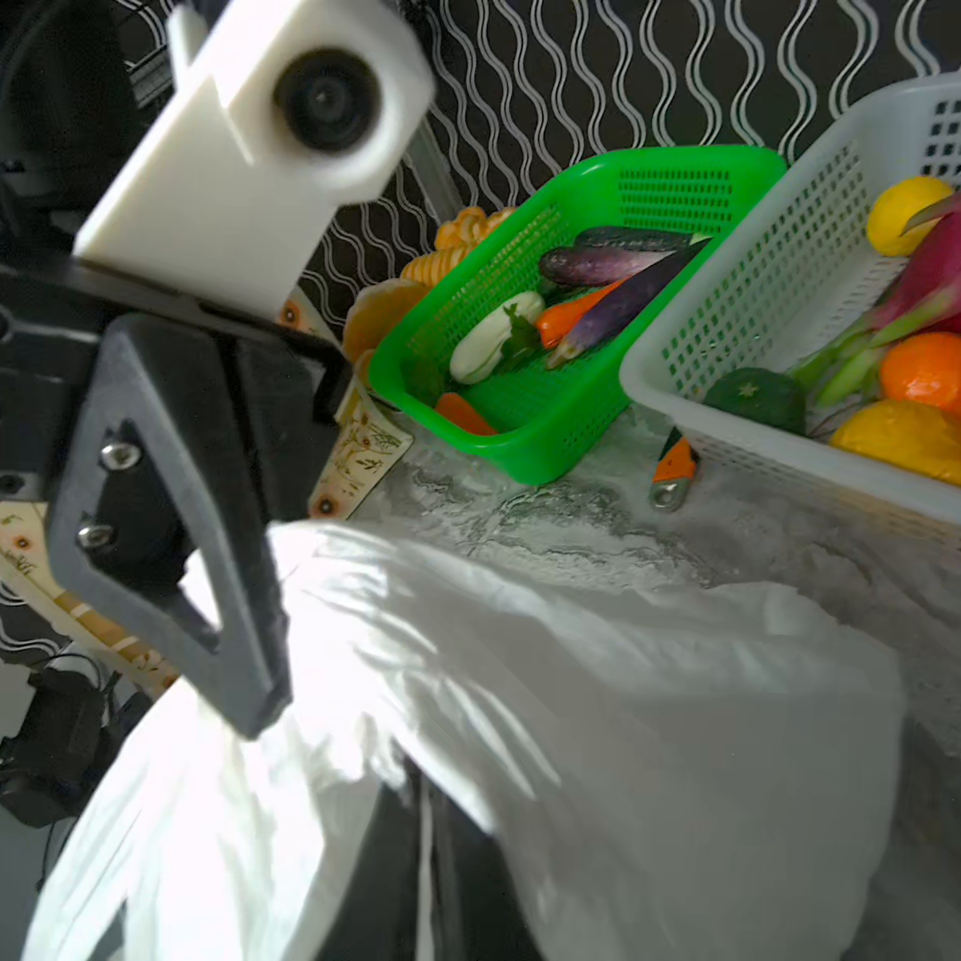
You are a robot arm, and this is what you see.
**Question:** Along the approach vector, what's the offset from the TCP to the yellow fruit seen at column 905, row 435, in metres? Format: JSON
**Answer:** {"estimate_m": 0.198}

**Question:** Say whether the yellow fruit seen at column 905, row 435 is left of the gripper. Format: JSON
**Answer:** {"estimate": false}

